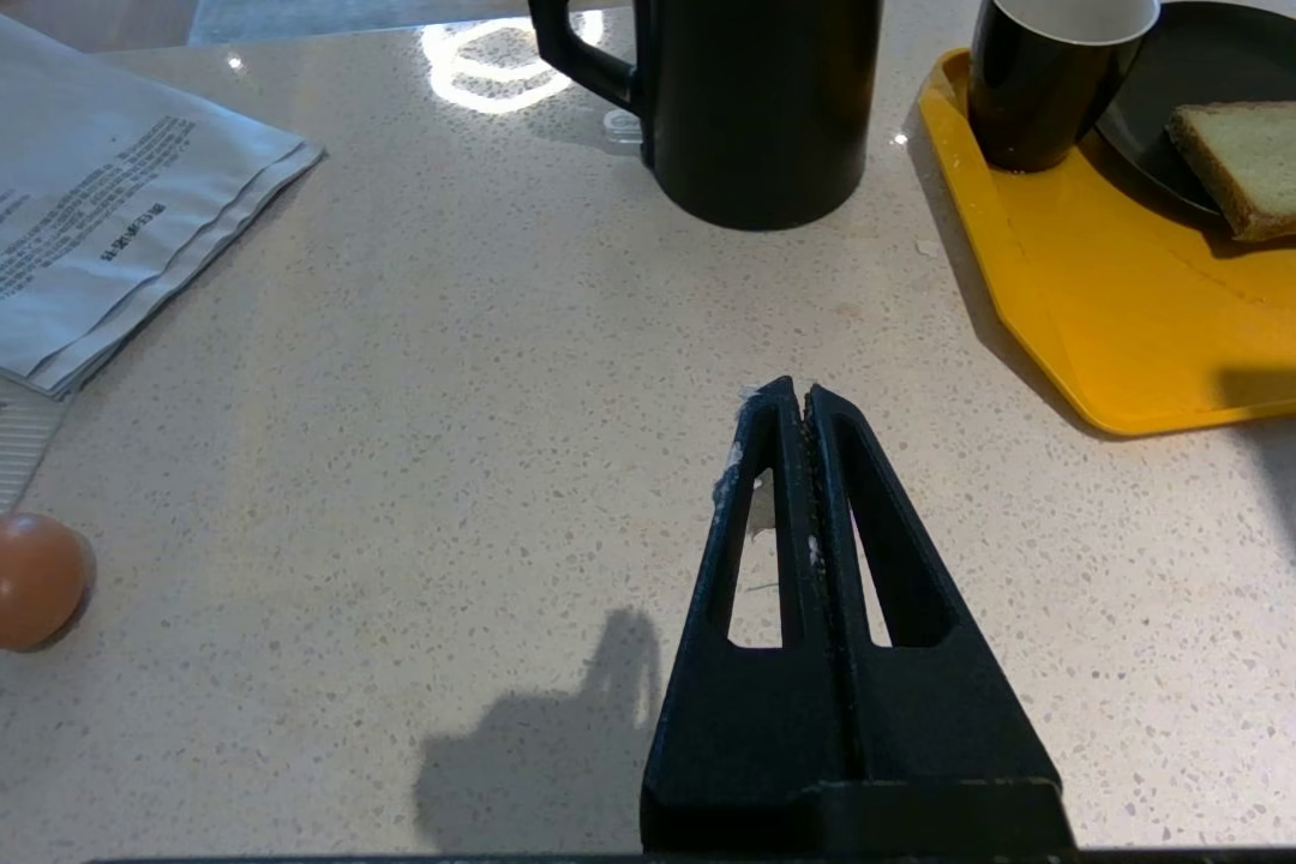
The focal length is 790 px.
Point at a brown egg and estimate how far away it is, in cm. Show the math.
Position in the image: (18, 580)
Edges: (28, 513), (28, 652)
Apparent span = 652 − 513 = 139 px
Physical span ≈ 5.9 cm
Depth = focal length × physical span ÷ apparent span = 790 × 5.9 ÷ 139 = 33.5 cm
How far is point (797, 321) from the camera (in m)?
0.43
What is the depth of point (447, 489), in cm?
37.8
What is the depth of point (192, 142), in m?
0.48
